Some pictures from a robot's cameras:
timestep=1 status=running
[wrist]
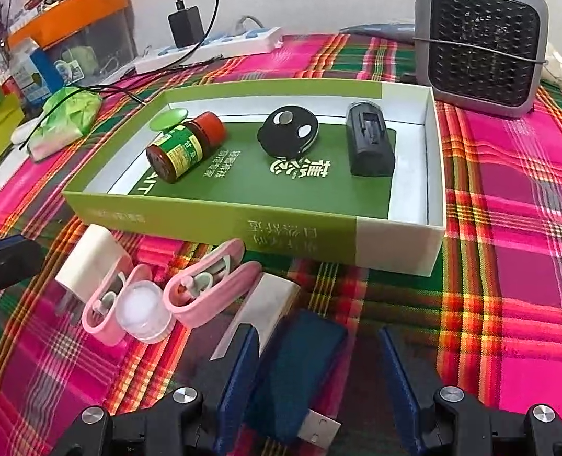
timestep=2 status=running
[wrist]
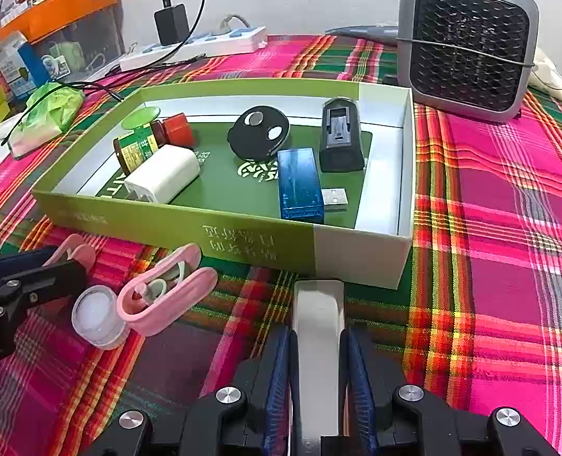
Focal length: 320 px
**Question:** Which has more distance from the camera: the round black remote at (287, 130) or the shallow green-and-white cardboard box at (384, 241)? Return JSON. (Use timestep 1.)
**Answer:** {"result": "round black remote"}

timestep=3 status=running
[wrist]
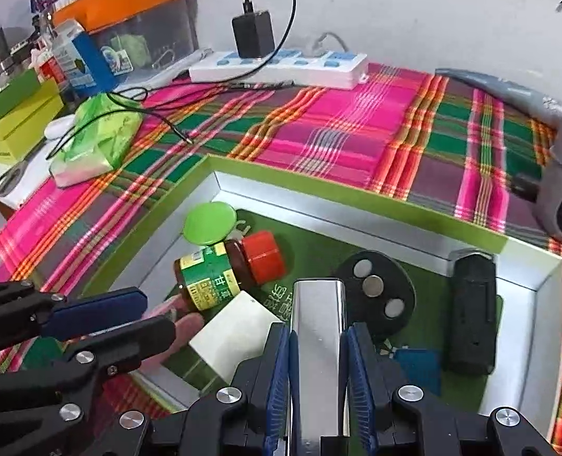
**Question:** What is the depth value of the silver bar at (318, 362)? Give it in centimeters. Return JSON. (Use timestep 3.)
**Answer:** {"result_cm": 10.8}

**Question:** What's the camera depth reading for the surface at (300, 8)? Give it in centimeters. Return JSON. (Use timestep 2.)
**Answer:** {"result_cm": 52.4}

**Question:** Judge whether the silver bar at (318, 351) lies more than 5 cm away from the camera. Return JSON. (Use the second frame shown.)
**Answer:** {"result": true}

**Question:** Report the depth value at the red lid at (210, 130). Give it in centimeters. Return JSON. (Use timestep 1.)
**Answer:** {"result_cm": 22.3}

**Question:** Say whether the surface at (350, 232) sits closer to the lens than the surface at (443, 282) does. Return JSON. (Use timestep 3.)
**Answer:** {"result": false}

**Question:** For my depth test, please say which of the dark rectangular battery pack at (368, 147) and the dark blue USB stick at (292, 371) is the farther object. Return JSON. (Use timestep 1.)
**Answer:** {"result": "dark rectangular battery pack"}

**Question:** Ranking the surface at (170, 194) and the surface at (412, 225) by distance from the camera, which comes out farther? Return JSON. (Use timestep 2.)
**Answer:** {"result": "surface at (170, 194)"}

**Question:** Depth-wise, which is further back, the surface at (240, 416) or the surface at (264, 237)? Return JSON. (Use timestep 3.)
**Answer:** {"result": "surface at (264, 237)"}

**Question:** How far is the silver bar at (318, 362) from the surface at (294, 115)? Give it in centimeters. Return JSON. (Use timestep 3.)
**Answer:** {"result_cm": 26.3}

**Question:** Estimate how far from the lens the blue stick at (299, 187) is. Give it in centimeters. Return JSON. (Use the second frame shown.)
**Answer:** {"result_cm": 16.5}

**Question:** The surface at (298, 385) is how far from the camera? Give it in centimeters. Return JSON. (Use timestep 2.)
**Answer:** {"result_cm": 10.2}

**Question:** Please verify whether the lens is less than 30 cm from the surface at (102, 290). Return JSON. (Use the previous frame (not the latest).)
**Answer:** {"result": true}

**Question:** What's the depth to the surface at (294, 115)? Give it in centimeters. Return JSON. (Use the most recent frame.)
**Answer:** {"result_cm": 31.5}

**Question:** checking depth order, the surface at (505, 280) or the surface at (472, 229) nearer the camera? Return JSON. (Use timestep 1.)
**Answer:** {"result": "surface at (505, 280)"}

